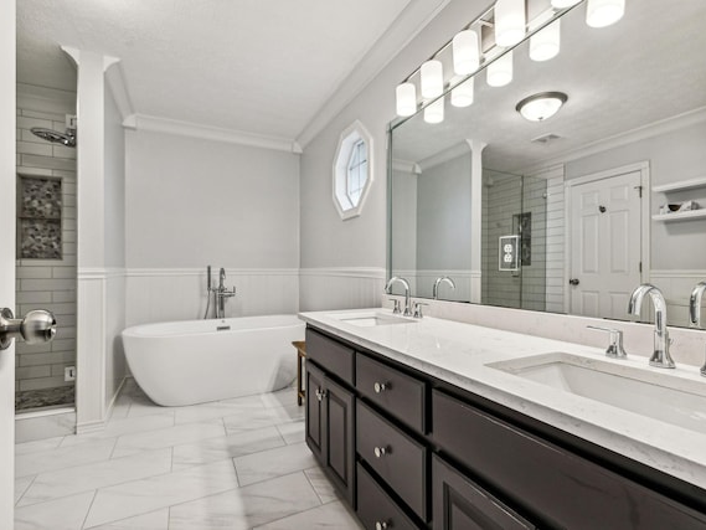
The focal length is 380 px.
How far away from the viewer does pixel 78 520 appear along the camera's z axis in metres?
1.64

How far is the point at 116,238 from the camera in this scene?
313 centimetres

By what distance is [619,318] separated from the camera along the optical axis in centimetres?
116

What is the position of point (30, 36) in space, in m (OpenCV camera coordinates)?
(-2.03, -1.44, 2.42)

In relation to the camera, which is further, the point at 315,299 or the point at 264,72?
the point at 315,299

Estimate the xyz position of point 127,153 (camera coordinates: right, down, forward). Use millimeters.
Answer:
(-2119, -1051, 3598)

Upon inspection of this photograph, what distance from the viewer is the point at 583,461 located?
636mm

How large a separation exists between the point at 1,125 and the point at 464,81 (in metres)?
1.80

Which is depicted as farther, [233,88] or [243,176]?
[243,176]

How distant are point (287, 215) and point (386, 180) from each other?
208cm

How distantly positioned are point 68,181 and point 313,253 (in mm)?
2165

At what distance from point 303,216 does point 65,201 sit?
2122 mm

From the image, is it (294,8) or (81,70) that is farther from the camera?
(81,70)

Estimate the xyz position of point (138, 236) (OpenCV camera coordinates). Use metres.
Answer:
(-2.05, -0.27, 3.66)

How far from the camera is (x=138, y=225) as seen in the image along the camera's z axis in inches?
144

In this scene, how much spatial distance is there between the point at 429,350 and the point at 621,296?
62 centimetres

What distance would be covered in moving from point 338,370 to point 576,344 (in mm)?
914

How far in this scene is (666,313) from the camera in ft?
3.30

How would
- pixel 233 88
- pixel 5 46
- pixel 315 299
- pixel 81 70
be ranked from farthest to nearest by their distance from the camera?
pixel 315 299 > pixel 233 88 > pixel 81 70 > pixel 5 46

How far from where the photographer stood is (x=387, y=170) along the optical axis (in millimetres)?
2504

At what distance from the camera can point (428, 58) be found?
2.06 m

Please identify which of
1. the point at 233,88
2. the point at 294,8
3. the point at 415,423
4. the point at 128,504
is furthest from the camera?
the point at 233,88

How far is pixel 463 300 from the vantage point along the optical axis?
187 centimetres
